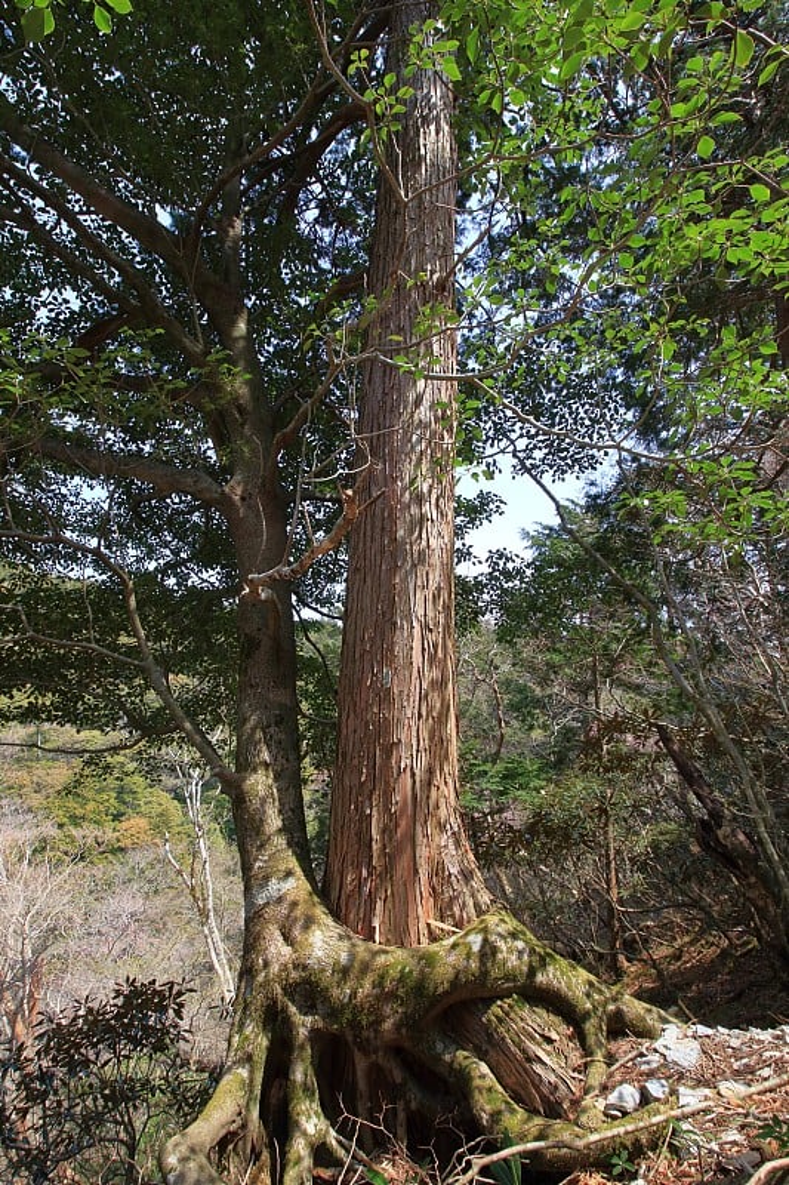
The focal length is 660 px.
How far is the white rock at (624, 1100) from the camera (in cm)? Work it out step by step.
Endpoints: (604, 1101), (640, 1101)
Physical size ≈ 11.5 cm
Size in the image = 640 - 604 = 36 px
Depth = focal length × physical size / size in the image = 660 × 11.5 / 36 = 210.8 cm
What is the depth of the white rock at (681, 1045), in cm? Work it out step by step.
Endpoints: (661, 1033), (698, 1065)
Physical size ≈ 17.5 cm
Size in the image = √((698 - 661)² + (1065 - 1033)²) = 49 px
Depth = focal length × physical size / size in the image = 660 × 17.5 / 49 = 235.7 cm
